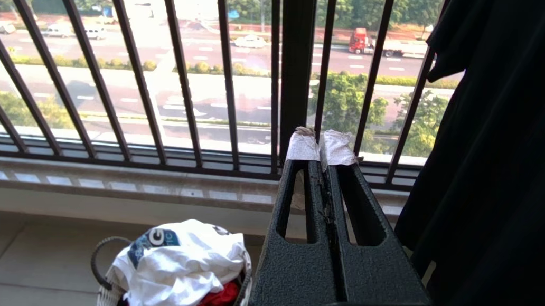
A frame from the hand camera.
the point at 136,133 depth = 47.6 inches.
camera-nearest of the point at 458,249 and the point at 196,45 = The point at 458,249.
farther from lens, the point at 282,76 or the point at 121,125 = The point at 121,125.
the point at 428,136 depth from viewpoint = 42.0 inches.
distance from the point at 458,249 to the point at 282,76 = 24.3 inches.
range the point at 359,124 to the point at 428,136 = 9.3 inches.
